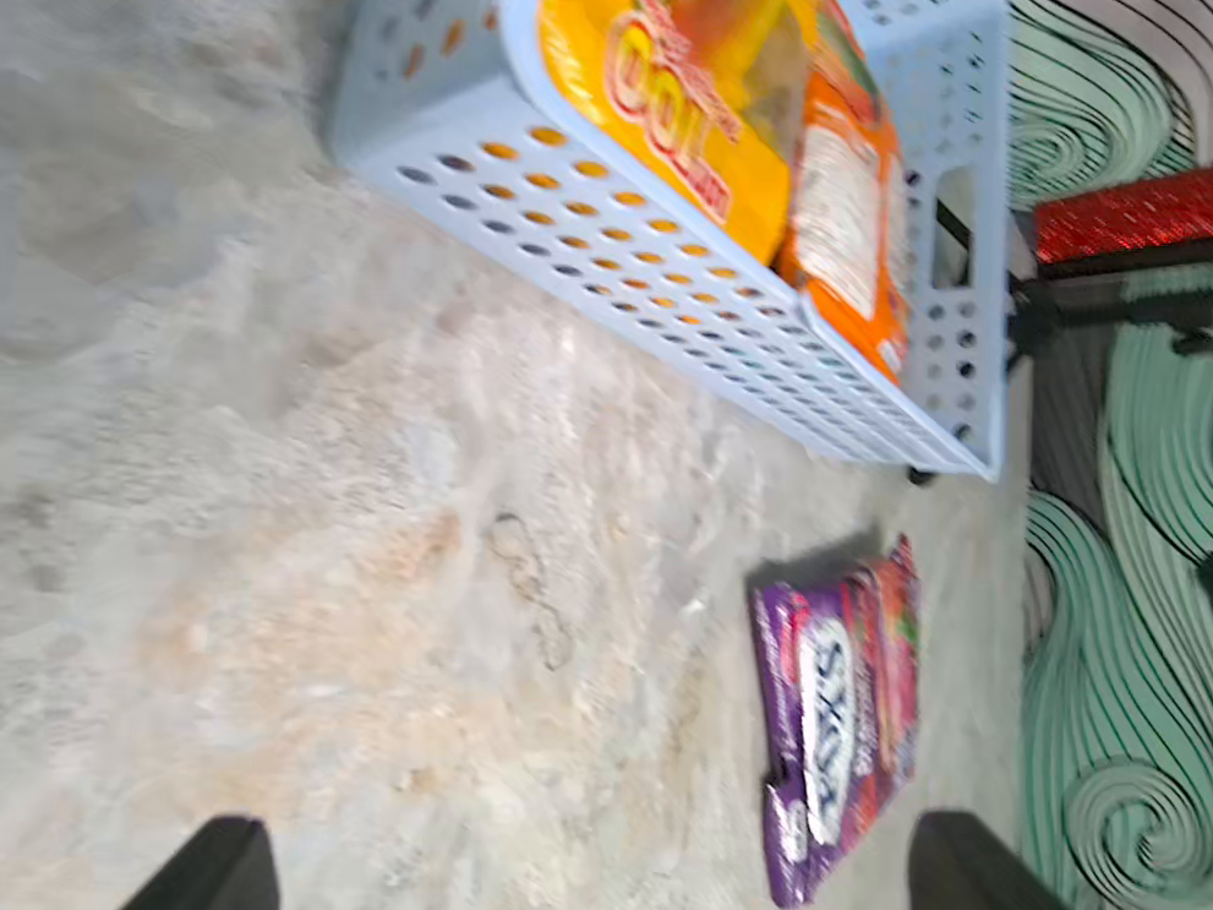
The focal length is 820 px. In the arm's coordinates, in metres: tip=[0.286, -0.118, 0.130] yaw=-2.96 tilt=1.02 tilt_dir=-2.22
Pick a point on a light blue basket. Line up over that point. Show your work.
Light blue basket: pixel (462, 131)
Where the gripper would land: (139, 701)
Offset right in the picture ≈ 0.036 m
Offset up in the picture ≈ 0.113 m
Picture right, in the arm's axes = (cos(yaw), sin(yaw)) = (cos(-2.96), sin(-2.96)) = (-0.984, -0.181)
Picture up, in the arm's axes = (-sin(yaw), cos(yaw)) = (0.181, -0.984)
Move = offset right · picture right + offset up · picture up = 0.036 · (-0.984, -0.181) + 0.113 · (0.181, -0.984) = (-0.015, -0.118) m
New position = tip + move = (0.286, -0.118) + (-0.015, -0.118) = (0.271, -0.236) m
Distance to move = √((-0.015)² + (-0.118)²) = 0.119 m
Lined up before moving (within 0.02 m)? 0.119 ≥ 0.02, so no
